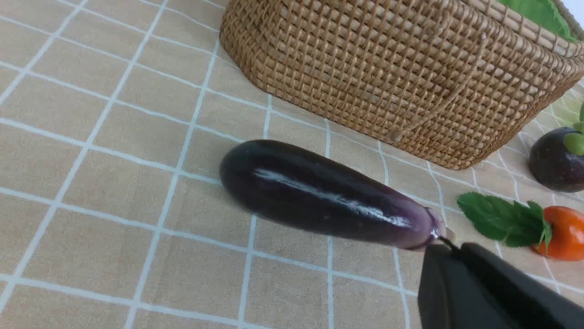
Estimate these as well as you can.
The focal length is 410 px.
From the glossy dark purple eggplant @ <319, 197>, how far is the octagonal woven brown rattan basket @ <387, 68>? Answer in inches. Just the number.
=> 4.6
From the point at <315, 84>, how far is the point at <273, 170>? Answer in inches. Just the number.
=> 4.0
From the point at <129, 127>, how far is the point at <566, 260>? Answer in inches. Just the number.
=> 13.4
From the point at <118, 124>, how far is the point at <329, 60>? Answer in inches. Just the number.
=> 5.6
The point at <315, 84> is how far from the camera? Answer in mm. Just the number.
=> 297
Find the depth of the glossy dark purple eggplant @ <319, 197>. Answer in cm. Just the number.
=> 22.1
